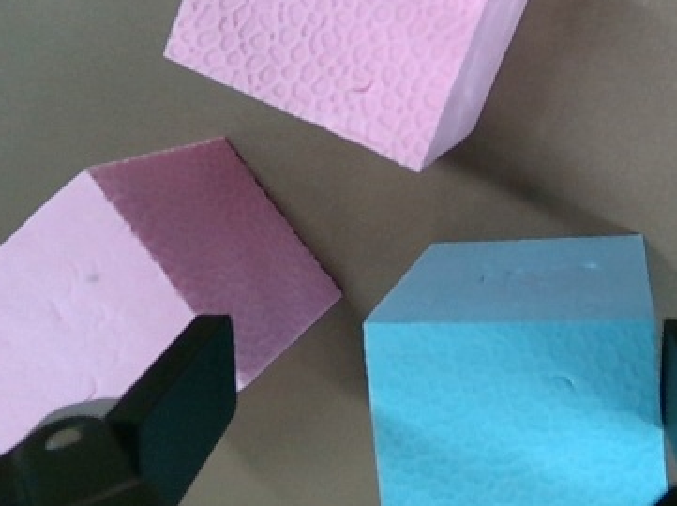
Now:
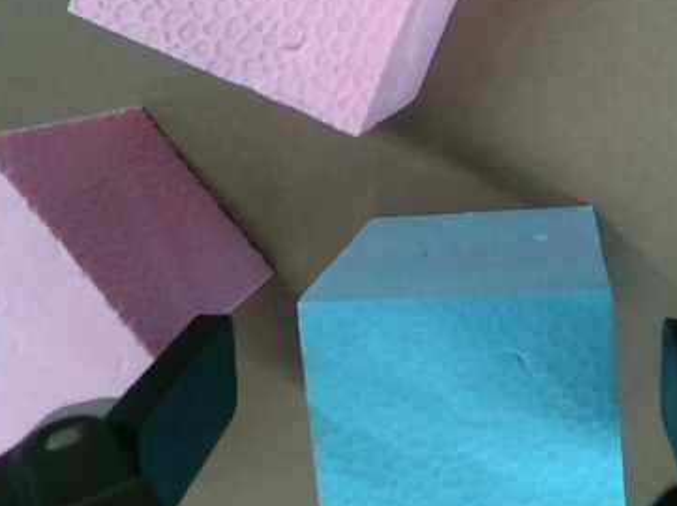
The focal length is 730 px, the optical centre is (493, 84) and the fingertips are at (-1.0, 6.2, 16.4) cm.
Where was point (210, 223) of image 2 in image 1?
[286, 248]
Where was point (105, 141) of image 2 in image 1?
[194, 170]
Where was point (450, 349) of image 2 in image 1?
[503, 371]
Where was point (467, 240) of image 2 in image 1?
[521, 267]
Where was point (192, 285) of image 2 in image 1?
[269, 307]
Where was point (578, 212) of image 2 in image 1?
[628, 242]
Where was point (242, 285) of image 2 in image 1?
[314, 307]
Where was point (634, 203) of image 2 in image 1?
out of view
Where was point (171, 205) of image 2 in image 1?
[251, 230]
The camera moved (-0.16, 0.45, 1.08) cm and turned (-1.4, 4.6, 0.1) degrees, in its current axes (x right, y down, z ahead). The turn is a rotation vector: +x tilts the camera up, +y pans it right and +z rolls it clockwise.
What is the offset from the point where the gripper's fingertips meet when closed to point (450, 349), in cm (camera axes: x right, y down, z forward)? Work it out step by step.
In image 1: (503, 371)
Lens distortion: small
Without the rotation = (503, 371) rotated by (1.4, -4.6, -0.1) degrees = (445, 351)
Disparity in x = 445 - 450 = -5 px, too small to triangulate
Estimated depth ≈ 13.1 cm
Right of the camera = (x - centre x) * depth / focal length = (450 - 493) * 13.1 / 730 = -0.8 cm
Down from the camera = (y - centre y) * depth / focal length = (349 - 84) * 13.1 / 730 = 4.8 cm
Offset = (right, down, depth) - fingertips = (-0.8, 4.8, 13.1) - (-1.0, 6.2, 16.4) = (0.2, -1.4, -3.3) cm
Between the fingers? maybe
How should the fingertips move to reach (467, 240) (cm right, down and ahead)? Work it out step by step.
In image 1: (521, 267)
Lens distortion: small
Without the rotation = (521, 267) rotated by (1.4, -4.6, -0.1) degrees = (463, 248)
Disparity in y = 248 - 240 = 8 px, too small to triangulate
Estimated depth ≈ 16.8 cm
Right of the camera = (x - centre x) * depth / focal length = (467 - 493) * 16.8 / 730 = -0.6 cm
Down from the camera = (y - centre y) * depth / focal length = (240 - 84) * 16.8 / 730 = 3.6 cm
Offset = (right, down, depth) - fingertips = (-0.6, 3.6, 16.8) - (-1.0, 6.2, 16.4) = (0.4, -2.6, 0.4) cm
Between the fingers? no
